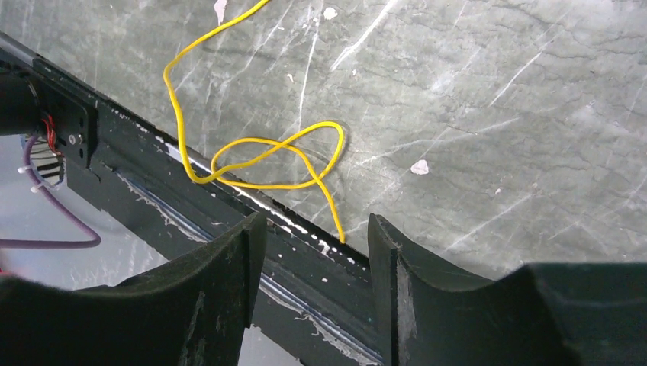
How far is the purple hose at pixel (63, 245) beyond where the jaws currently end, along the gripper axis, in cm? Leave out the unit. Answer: 5.8
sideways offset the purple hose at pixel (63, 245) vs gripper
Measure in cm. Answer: left: 22.6
